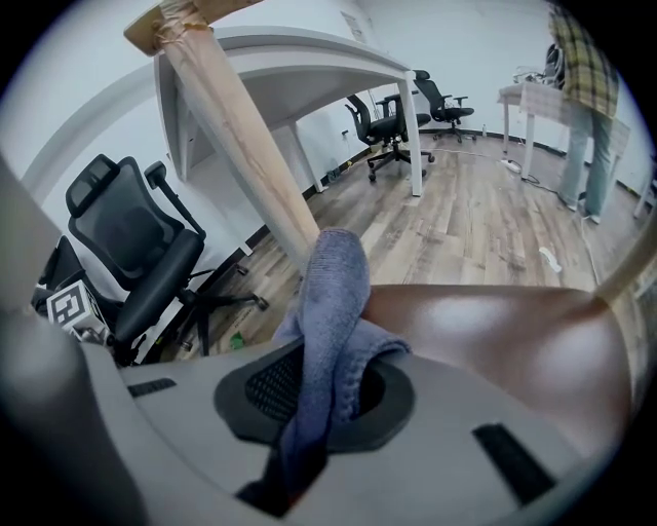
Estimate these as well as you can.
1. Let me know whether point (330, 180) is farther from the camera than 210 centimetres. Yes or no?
No.
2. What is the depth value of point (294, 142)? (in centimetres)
113.9 centimetres.
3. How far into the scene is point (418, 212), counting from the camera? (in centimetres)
77.2 centimetres.
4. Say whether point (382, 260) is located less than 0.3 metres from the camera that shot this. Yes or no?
No.
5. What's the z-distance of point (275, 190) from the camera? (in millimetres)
84 millimetres.
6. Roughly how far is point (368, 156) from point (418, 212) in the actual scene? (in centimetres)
148.1 centimetres.
